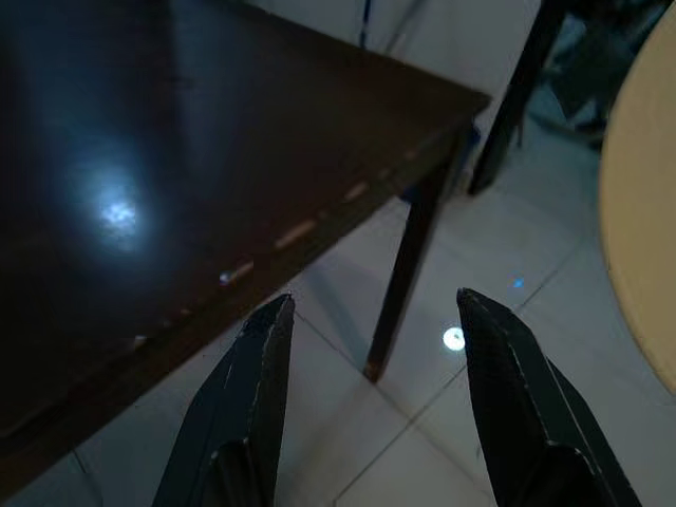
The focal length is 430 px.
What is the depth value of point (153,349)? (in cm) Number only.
24.1

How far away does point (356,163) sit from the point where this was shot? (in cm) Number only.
38.5

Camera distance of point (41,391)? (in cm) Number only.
20.5

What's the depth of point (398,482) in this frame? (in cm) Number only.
84.6

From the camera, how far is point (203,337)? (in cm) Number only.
27.4

